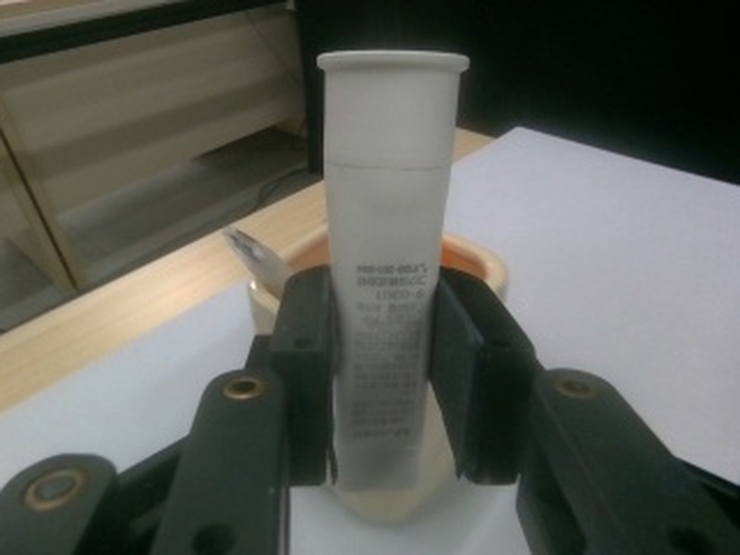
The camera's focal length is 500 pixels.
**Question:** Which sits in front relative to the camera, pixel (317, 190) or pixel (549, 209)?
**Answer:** Pixel (549, 209).

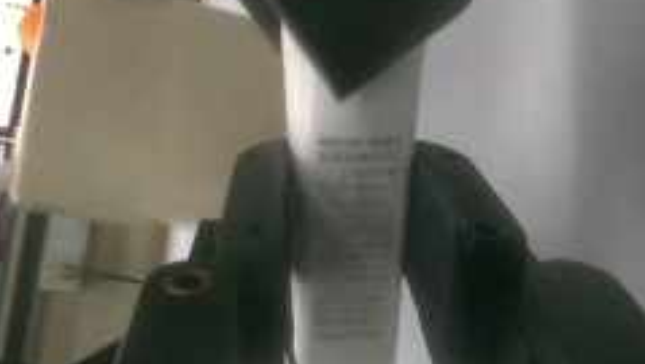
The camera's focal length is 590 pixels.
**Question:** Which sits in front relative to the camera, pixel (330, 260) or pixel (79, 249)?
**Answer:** Pixel (330, 260).

